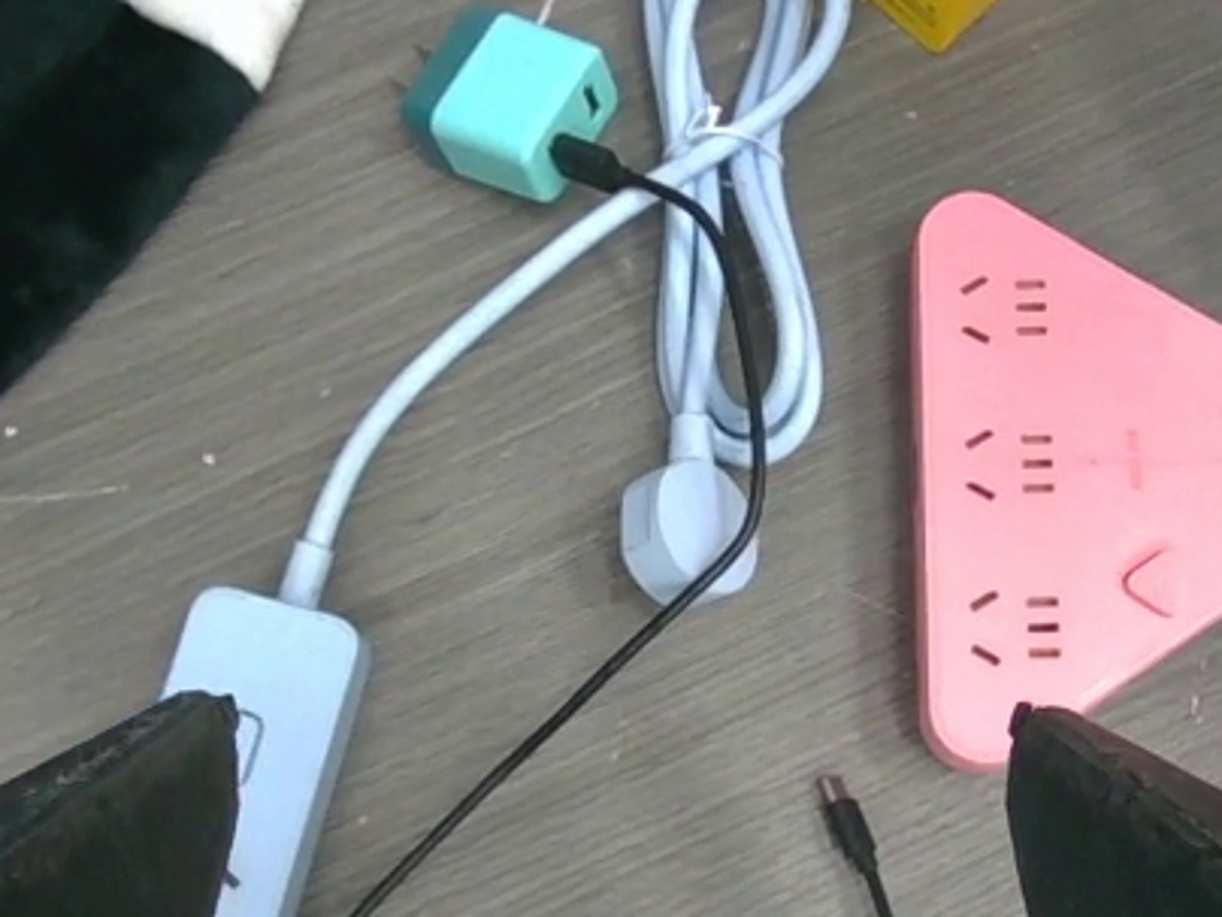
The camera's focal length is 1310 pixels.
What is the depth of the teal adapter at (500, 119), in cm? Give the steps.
Actual size ≈ 4.5 cm
Edge pixels: (466, 176), (555, 31)
Apparent size = √((555 - 466)² + (176 - 31)²) = 170 px
Depth = focal length · actual size / apparent size = 1310 · 4.5 / 170 = 34.7 cm
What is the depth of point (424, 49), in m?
0.384
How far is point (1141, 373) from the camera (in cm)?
32.9
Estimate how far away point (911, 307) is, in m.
0.350
